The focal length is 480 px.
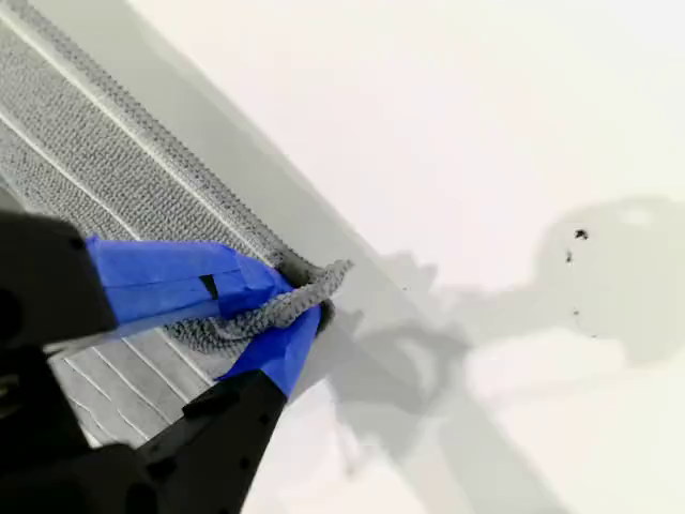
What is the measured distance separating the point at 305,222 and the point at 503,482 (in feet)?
0.435

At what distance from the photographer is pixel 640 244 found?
15.8 centimetres

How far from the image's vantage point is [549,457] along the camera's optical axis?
7.50 inches

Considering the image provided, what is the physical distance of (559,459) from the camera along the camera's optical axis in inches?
7.47

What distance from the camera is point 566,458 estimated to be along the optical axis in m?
0.189

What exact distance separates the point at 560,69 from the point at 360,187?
0.073 meters

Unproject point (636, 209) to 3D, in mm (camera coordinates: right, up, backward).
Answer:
(92, 15, -155)

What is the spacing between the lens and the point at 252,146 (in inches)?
7.08

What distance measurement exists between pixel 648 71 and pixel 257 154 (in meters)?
0.128

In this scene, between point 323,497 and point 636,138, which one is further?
point 323,497

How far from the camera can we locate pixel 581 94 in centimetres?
14.8

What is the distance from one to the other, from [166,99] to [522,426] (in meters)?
0.185

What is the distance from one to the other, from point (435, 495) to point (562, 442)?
5.9cm

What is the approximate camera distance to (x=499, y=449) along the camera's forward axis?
0.639 ft

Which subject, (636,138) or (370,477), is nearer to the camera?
(636,138)

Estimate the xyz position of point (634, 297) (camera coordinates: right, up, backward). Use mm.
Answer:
(97, -14, -163)

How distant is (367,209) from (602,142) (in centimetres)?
7.8

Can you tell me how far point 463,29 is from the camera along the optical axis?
0.152 m

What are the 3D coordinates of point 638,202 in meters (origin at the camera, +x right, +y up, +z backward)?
(0.093, 0.017, -0.154)

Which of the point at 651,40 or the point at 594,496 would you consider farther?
the point at 594,496

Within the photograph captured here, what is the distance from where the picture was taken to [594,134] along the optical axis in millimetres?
151
